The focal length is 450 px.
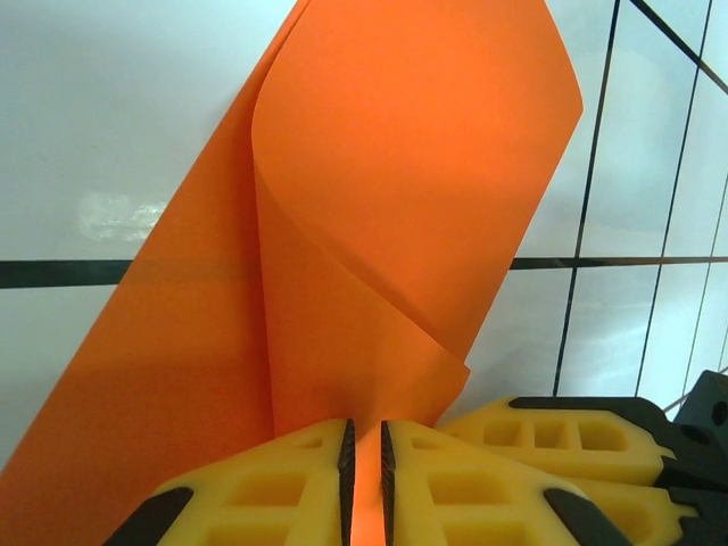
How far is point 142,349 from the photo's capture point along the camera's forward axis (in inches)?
2.98

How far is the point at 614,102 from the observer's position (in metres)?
0.171

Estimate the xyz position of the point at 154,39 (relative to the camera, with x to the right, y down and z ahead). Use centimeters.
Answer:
(-3.2, -3.7, 6.9)

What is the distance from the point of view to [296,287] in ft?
0.279

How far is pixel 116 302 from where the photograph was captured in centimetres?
7.2

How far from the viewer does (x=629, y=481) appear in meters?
0.101

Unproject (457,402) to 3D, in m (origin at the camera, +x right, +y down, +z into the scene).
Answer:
(0.029, 0.039, 0.138)

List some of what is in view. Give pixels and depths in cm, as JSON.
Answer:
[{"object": "sheet", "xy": [398, 171], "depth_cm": 10.5}]

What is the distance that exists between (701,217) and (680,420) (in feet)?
0.628

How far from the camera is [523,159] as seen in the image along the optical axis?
0.453 feet

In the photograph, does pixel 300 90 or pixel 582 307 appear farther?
pixel 582 307

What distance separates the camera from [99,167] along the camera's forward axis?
67 mm

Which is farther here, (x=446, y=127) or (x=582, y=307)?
(x=582, y=307)

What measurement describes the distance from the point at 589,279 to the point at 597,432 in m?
0.085

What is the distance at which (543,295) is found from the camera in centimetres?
16.1

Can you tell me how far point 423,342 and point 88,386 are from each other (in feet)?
0.223

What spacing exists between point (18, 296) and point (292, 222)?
4.3 centimetres

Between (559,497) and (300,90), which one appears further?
(300,90)
